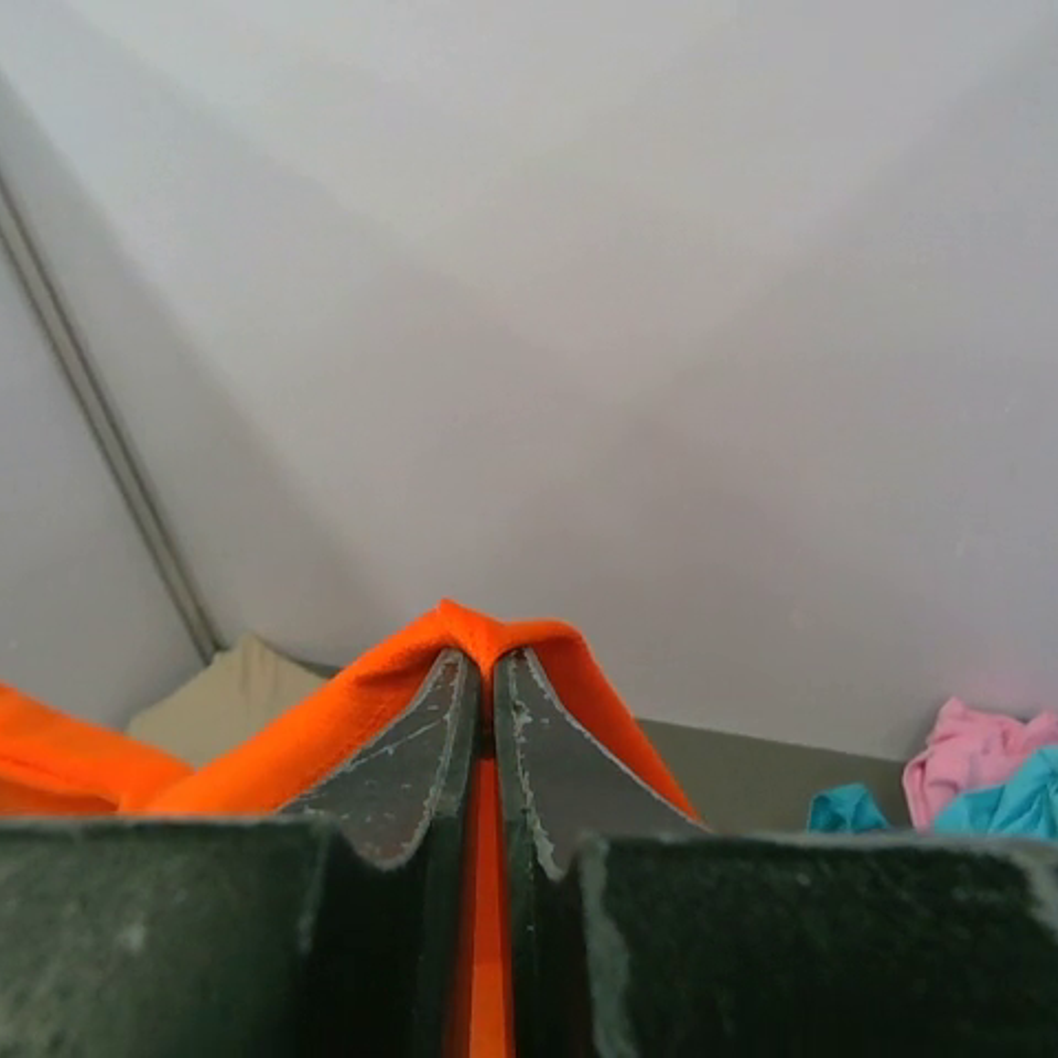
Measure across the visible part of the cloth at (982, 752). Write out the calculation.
Real size ≈ 8.2 cm
Edges: (954, 700), (999, 781)
Size in the image = sqrt((999 - 954)^2 + (781 - 700)^2) = 93 px
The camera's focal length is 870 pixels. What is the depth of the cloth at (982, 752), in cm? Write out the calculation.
Distance from the camera = focal length * real size / size in the image = 870 * 8.2 / 93 = 76.7 cm
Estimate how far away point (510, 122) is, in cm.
65.1
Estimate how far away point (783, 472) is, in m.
0.728
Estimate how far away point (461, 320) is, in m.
0.766
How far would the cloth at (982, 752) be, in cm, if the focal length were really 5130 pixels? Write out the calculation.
Distance from the camera = focal length * real size / size in the image = 5130 * 8.2 / 93 = 452.3 cm
